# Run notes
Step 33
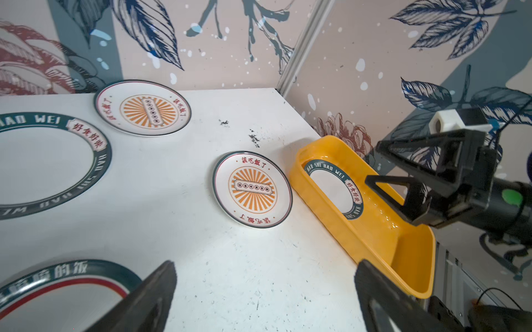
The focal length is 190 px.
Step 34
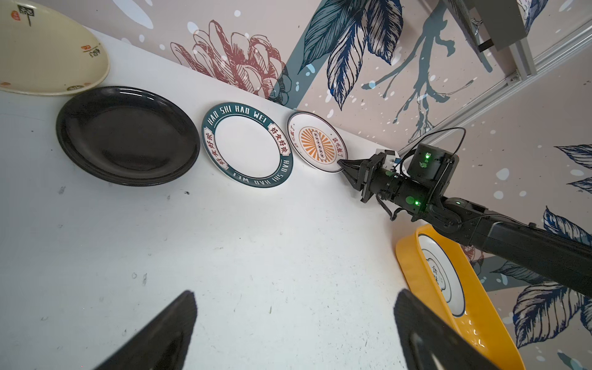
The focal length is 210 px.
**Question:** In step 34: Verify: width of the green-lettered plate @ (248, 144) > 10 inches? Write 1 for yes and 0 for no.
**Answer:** 0

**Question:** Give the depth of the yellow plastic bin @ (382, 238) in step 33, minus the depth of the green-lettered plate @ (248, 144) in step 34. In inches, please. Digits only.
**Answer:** 3.0

